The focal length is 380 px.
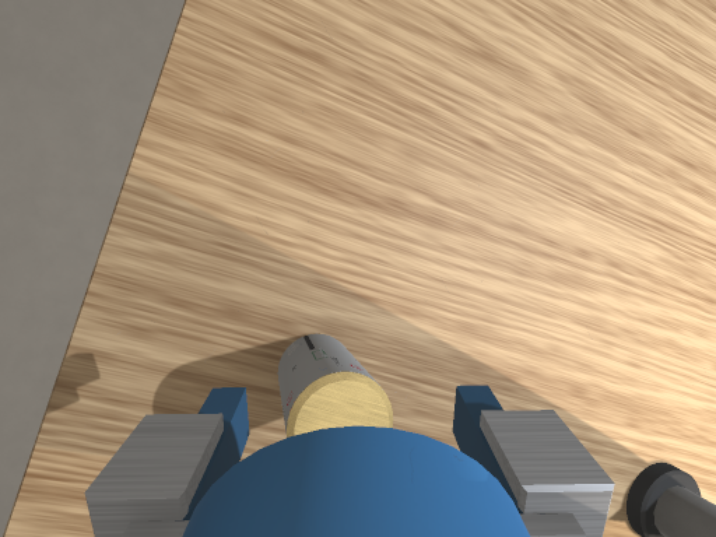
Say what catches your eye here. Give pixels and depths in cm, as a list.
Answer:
- can (327, 388): 22.6 cm

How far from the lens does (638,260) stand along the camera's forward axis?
0.43 meters

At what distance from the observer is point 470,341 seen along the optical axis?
38.5 cm

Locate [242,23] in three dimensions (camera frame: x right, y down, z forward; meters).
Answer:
(-0.096, -0.205, 0.321)

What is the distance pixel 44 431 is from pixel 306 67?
36.2cm

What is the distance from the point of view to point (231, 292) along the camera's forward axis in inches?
12.87

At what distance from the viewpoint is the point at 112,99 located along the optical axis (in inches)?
43.49

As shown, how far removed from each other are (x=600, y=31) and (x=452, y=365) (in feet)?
1.27

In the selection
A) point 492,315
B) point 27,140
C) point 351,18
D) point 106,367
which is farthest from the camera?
point 27,140

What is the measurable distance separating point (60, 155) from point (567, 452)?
54.03 inches

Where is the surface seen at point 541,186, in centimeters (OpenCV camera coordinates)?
(19.1, -8.5, 39.9)

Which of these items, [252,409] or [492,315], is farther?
[492,315]

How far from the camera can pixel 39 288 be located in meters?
1.08

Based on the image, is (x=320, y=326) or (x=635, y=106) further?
(x=635, y=106)

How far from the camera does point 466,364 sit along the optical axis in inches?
15.16

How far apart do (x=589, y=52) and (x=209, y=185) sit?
1.350 feet

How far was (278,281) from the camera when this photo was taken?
13.24 inches

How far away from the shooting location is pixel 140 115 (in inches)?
44.24
